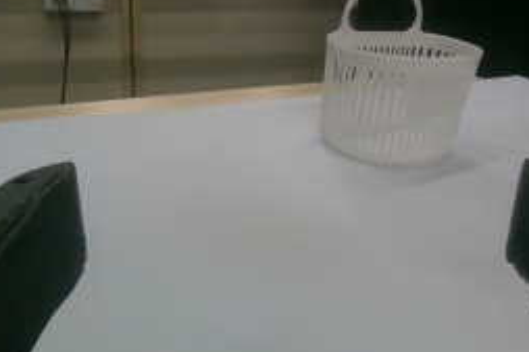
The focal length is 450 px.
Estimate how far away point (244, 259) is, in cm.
26.3
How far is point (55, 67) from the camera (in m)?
1.411
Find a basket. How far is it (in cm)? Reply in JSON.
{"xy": [400, 98], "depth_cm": 35.5}
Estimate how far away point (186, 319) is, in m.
0.220
